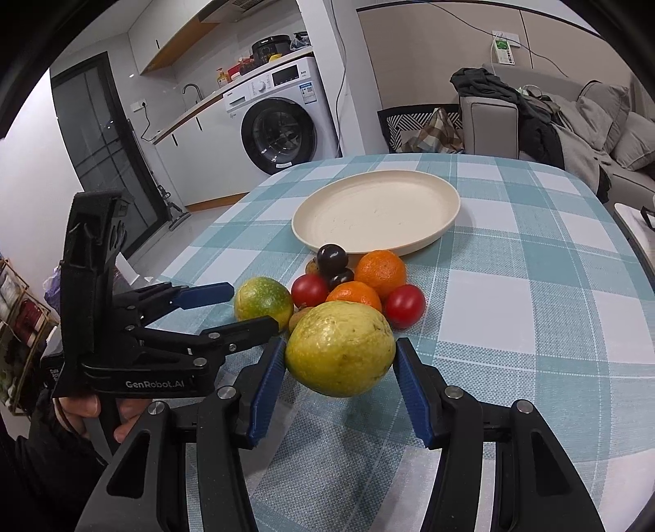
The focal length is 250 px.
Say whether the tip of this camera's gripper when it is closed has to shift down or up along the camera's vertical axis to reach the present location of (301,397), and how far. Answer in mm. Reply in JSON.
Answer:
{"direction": "down", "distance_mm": 42}

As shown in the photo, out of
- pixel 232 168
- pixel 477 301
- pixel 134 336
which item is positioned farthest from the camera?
pixel 232 168

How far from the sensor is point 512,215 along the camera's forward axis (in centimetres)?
24.3

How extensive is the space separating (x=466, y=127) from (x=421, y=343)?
40.85 inches

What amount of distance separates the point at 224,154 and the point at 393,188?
1.620 m

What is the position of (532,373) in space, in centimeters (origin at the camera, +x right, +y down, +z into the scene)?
(12.9, 6.0, 12.4)

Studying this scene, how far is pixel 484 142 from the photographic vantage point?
691 mm

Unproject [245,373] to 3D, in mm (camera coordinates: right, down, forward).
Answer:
(-36, 34, 86)

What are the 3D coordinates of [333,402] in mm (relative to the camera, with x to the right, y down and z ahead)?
(-4, 78, 152)

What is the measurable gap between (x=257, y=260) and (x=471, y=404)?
0.281 meters

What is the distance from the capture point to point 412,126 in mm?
1320

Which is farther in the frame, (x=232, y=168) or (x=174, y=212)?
(x=174, y=212)

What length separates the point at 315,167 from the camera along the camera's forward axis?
523 millimetres

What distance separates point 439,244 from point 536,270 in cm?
10.3

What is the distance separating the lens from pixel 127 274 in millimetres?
1188

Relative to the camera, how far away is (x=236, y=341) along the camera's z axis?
143 millimetres

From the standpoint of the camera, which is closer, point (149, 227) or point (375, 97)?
point (375, 97)

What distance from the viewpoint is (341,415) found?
0.144 metres

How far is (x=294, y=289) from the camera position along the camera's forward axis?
0.661 feet

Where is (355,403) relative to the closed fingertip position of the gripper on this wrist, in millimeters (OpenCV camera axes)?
(9, 40, 19)

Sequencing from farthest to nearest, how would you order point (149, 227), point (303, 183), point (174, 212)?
1. point (174, 212)
2. point (149, 227)
3. point (303, 183)

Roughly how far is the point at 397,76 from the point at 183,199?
212.5cm

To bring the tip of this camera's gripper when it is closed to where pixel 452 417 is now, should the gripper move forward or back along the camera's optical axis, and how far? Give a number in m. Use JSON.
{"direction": "back", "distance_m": 0.065}

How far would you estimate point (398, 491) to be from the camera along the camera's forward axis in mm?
100

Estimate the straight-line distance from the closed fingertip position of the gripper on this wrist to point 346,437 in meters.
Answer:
0.057

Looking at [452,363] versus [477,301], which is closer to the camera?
[452,363]

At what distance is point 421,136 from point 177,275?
1.466 metres
